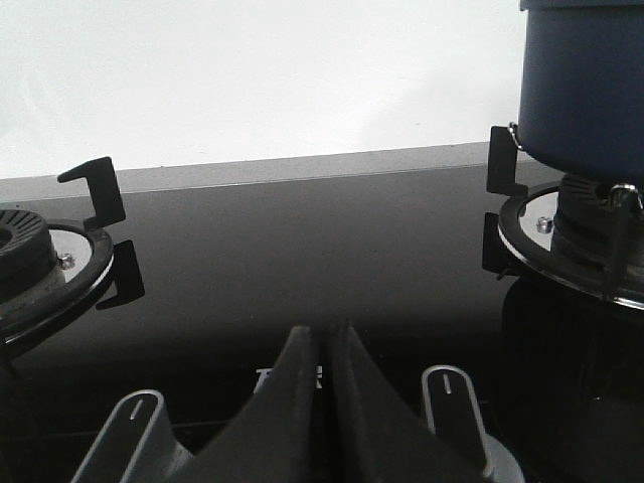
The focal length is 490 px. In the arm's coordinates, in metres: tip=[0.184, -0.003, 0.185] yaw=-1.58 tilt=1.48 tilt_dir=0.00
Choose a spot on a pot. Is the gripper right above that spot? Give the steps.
Pot: at (584, 92)
Spot straight below the gripper: below the picture
Offset right in the picture ~ 0.127 m
Offset up in the picture ~ 0.146 m
Picture right, in the arm's axes = (cos(yaw), sin(yaw)) = (cos(-1.58), sin(-1.58)) = (-0.009, -1.000)
Picture up, in the arm's axes = (-sin(yaw), cos(yaw)) = (1.000, -0.009)
Move = offset right * picture right + offset up * picture up = 0.127 * (-0.009, -1.000) + 0.146 * (1.000, -0.009) = (0.145, -0.128) m
Goal = tip + move = (0.184, -0.003) + (0.145, -0.128) = (0.329, -0.131) m
Length of the move = sqrt(0.145**2 + (-0.128)**2) = 0.193 m
Lined up (within 0.02 m)? 0.193 >= 0.02, so no
